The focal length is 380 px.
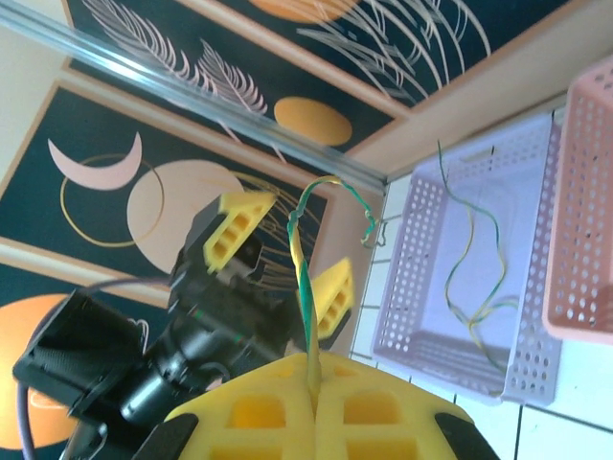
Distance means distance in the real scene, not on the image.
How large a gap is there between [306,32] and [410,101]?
0.217m

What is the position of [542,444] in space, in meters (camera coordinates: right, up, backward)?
(0.252, -0.224, -0.400)

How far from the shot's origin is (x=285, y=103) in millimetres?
780

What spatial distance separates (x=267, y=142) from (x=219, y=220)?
0.671 meters

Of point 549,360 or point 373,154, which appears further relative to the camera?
point 373,154

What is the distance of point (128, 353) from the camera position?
279 mm

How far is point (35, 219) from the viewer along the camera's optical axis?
0.691 metres

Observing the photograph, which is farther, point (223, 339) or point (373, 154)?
point (373, 154)

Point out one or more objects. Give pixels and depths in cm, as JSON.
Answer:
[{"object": "lilac basket", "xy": [450, 316], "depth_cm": 57.5}]

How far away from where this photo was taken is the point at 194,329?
26.5cm

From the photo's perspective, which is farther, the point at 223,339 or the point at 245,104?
the point at 245,104

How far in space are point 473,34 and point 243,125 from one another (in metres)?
0.511

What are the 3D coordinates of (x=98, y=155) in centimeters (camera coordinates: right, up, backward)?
(-41.2, 15.5, -74.4)

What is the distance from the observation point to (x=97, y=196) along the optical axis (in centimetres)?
73.5

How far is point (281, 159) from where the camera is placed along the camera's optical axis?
897 millimetres

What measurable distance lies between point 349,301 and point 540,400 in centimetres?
26.8

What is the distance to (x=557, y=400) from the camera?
400 mm

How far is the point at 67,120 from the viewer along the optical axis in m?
0.730
